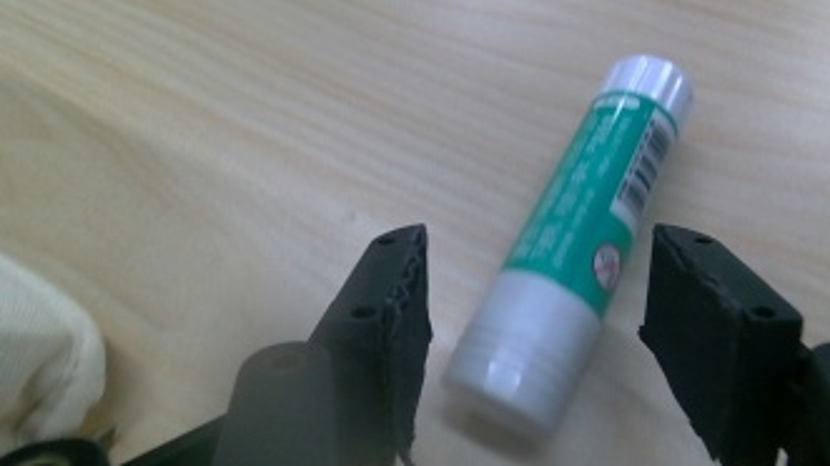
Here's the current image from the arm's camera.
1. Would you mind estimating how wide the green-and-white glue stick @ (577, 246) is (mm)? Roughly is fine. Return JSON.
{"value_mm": 23}
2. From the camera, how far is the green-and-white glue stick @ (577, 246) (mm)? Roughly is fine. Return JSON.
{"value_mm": 120}
